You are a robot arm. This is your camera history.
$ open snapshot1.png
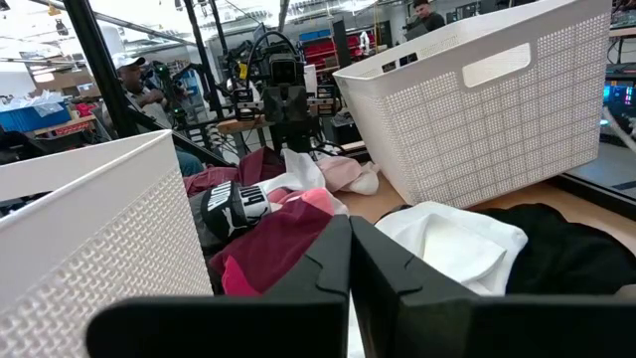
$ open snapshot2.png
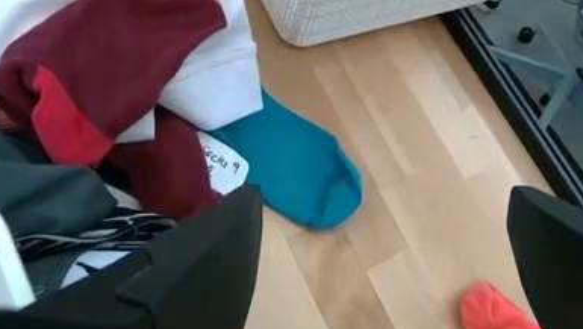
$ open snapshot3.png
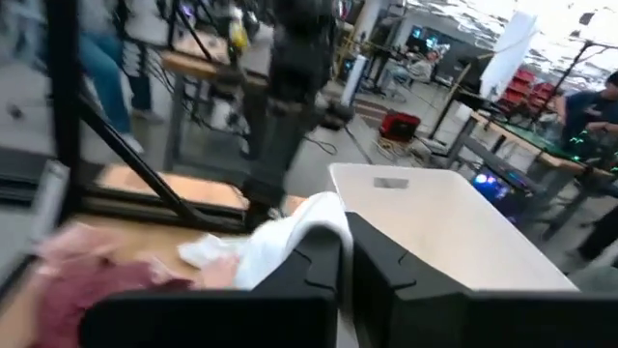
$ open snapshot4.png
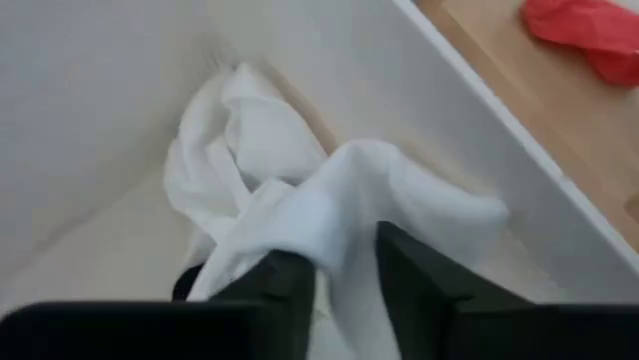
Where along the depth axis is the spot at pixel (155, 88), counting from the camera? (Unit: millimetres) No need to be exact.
approx. 209 millimetres
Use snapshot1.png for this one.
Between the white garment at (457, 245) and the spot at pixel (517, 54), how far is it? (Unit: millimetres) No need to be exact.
approx. 242 millimetres
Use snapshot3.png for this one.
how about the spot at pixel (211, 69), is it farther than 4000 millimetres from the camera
no
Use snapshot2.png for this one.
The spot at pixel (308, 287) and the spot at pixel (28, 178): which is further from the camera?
the spot at pixel (308, 287)
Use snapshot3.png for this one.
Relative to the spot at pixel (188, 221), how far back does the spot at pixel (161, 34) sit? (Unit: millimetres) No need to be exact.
approx. 1253 millimetres
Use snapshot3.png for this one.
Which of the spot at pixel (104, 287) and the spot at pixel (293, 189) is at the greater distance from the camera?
the spot at pixel (293, 189)
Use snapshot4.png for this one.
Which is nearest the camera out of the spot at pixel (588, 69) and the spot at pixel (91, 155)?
the spot at pixel (91, 155)
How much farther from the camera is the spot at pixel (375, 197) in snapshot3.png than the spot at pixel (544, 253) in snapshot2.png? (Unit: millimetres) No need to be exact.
607 millimetres
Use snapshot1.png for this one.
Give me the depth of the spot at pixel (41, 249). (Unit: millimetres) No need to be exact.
approx. 115 millimetres
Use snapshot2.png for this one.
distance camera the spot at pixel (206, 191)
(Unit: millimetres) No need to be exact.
approx. 324 millimetres
